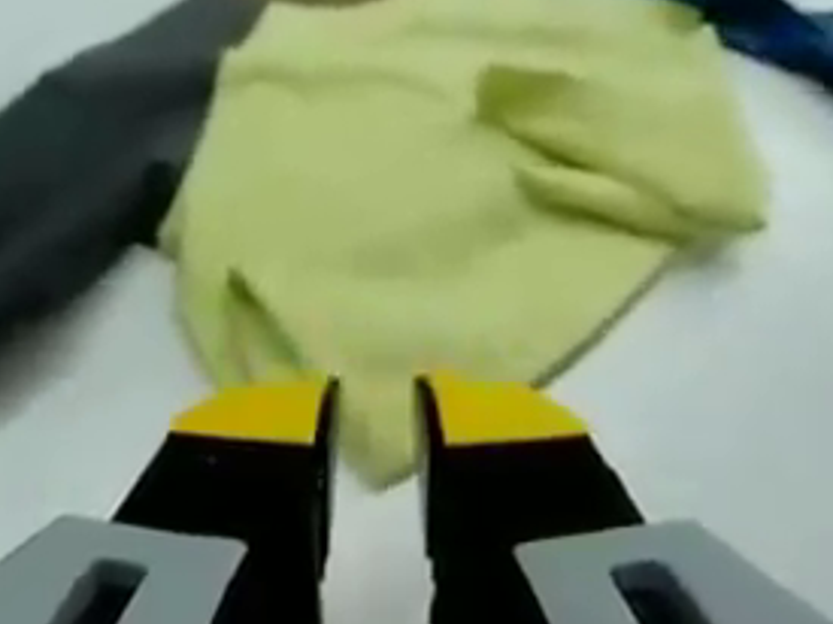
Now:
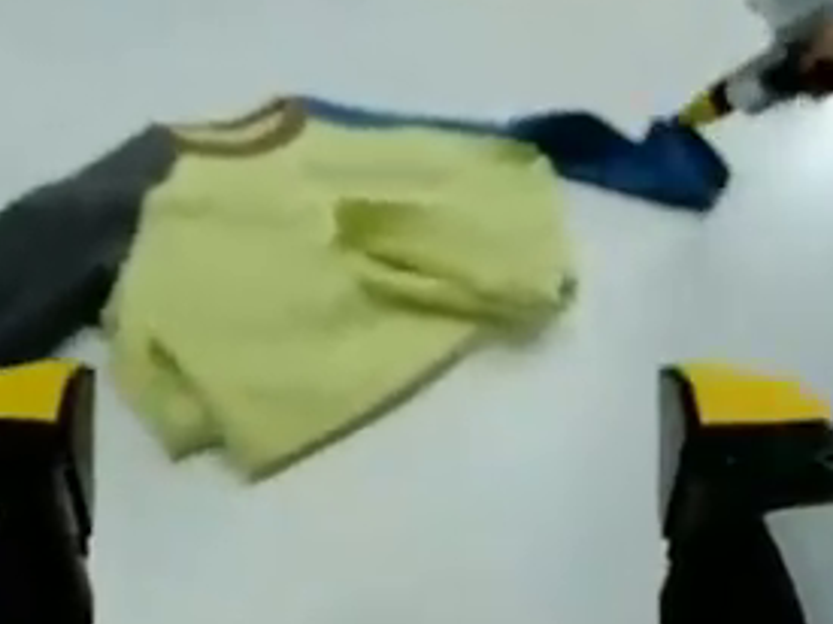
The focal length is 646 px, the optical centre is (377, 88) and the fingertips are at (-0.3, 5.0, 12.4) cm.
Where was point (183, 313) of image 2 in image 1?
[272, 227]
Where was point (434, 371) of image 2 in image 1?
[617, 311]
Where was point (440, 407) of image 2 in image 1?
[628, 359]
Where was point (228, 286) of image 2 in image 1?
[337, 184]
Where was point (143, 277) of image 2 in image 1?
[218, 175]
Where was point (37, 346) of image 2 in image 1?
[73, 279]
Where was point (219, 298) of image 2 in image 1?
[321, 203]
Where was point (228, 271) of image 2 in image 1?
[336, 162]
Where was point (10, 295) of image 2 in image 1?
[38, 206]
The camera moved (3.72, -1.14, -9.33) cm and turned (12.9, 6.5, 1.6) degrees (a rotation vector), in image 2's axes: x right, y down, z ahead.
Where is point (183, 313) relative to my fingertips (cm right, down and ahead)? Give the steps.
Same point in image 1: (272, 227)
Lens distortion: too large to triangulate
Depth by eye ≈ 30.3 cm
Right of the camera ≈ -9.8 cm
Down from the camera ≈ 11.4 cm
From the fingertips = (right, down, depth) - fingertips = (-9.8, 11.4, 30.3) - (-0.3, 5.0, 12.4) = (-9.5, 6.4, 17.9) cm
Between the fingers? no
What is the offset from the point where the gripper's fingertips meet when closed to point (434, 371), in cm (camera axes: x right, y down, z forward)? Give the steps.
Same point in image 1: (617, 311)
Lens distortion: too large to triangulate
Depth by eye ≈ 30.0 cm
Right of the camera ≈ 2.9 cm
Down from the camera ≈ 14.1 cm
From the fingertips = (right, down, depth) - fingertips = (2.9, 14.1, 30.0) - (-0.3, 5.0, 12.4) = (3.2, 9.1, 17.6) cm
Between the fingers? no
